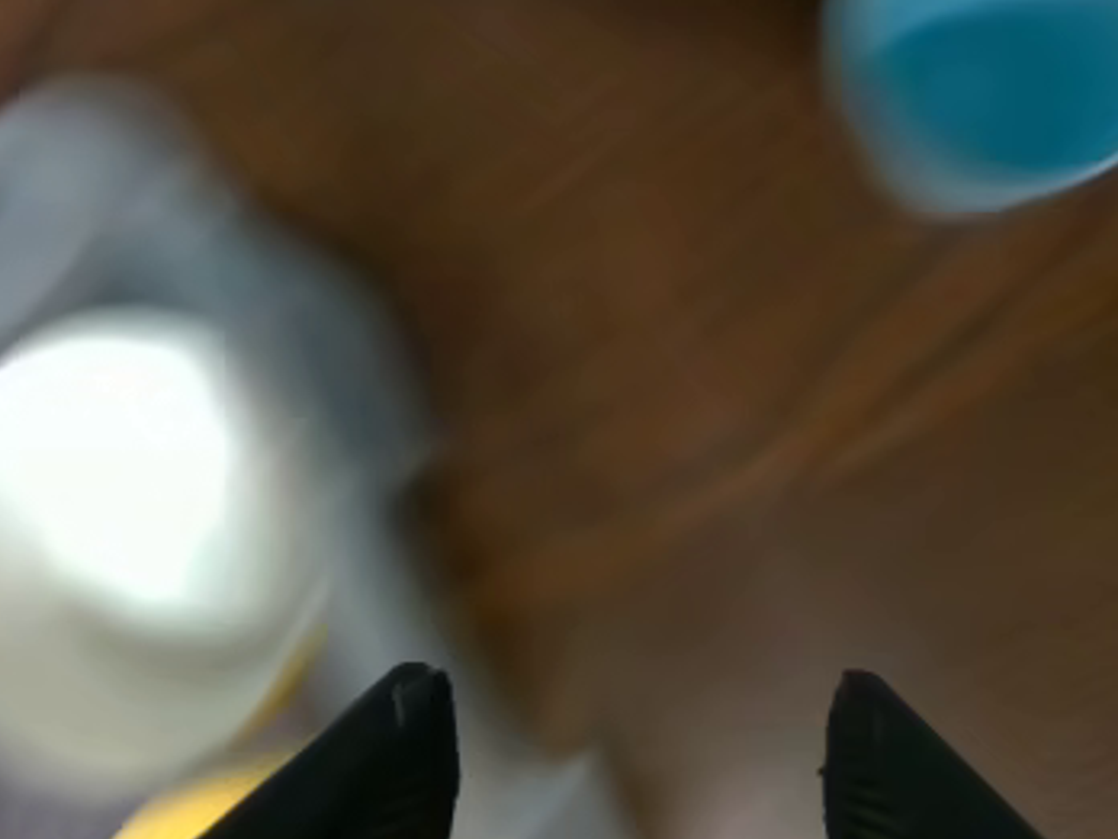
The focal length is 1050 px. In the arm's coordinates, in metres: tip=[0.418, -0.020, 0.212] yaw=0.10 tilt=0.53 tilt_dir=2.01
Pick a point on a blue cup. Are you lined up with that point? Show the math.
Blue cup: at (1026, 30)
Spot straight below the gripper: (768, 544)
Error right in the picture ~ 0.064 m
Error up in the picture ~ 0.127 m
Picture right, in the arm's axes = (cos(yaw), sin(yaw)) = (cos(0.10), sin(0.10)) = (0.995, 0.100)
Picture up, in the arm's axes = (-sin(yaw), cos(yaw)) = (-0.100, 0.995)
Move = error right * picture right + error up * picture up = 0.064 * (0.995, 0.100) + 0.127 * (-0.100, 0.995) = (0.051, 0.133) m
Goal = tip + move = (0.418, -0.020) + (0.051, 0.133) = (0.469, 0.113) m
Distance to move = sqrt(0.051**2 + 0.133**2) = 0.142 m
Lined up (within 0.02 m)? 0.142 >= 0.02, so no
